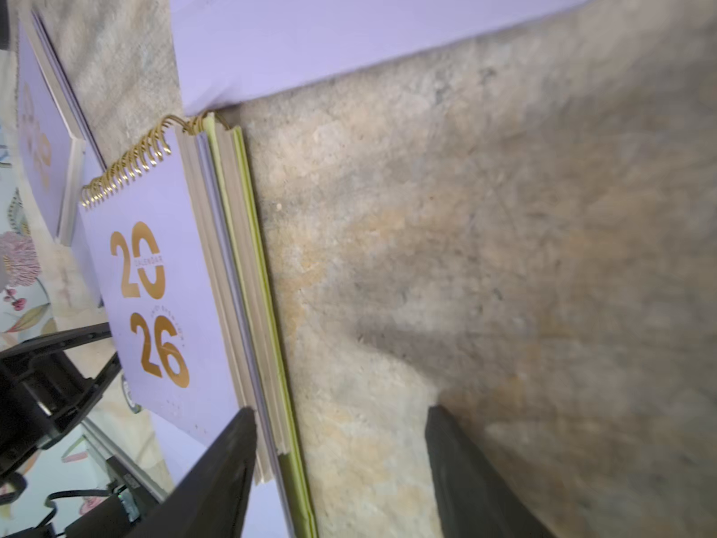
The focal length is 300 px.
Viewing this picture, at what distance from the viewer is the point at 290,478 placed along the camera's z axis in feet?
0.480

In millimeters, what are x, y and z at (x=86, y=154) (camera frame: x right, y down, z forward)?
(-221, -87, 230)

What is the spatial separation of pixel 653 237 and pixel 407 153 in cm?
5.7

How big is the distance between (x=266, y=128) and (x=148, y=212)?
0.068 m

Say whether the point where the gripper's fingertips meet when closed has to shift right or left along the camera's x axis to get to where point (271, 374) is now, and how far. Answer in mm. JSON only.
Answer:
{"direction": "left", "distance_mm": 34}

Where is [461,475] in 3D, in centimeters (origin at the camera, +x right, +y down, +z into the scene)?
(2.5, 4.7, 7.7)

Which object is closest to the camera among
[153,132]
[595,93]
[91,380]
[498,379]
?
[595,93]

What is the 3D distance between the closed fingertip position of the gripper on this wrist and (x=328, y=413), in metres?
0.037

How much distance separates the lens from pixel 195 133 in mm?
119

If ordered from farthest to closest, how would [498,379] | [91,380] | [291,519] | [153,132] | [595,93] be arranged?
1. [91,380]
2. [291,519]
3. [153,132]
4. [498,379]
5. [595,93]

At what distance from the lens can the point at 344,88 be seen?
94mm

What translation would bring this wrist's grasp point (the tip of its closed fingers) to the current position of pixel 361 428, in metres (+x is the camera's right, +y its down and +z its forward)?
(0.005, 0.011, 0.025)

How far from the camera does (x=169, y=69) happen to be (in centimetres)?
14.7

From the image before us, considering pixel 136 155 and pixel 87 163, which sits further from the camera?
pixel 87 163

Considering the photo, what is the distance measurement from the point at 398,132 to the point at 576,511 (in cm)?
10.6

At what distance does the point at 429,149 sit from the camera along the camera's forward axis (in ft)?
0.275

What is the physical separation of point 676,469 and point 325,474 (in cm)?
11.9

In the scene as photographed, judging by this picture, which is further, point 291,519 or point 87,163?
point 87,163

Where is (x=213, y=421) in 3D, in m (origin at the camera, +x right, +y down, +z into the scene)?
(-0.069, 0.067, 0.141)

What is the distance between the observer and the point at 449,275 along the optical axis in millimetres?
88

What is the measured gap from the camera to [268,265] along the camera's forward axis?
0.439ft

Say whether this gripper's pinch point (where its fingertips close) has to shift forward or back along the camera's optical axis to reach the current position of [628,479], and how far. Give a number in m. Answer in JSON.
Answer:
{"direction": "back", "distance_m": 0.022}

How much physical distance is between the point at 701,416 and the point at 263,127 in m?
0.144

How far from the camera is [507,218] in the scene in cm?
7.7

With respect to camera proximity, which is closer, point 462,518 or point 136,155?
point 462,518

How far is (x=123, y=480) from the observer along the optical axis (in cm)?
37.1

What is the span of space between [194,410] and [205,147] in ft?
0.390
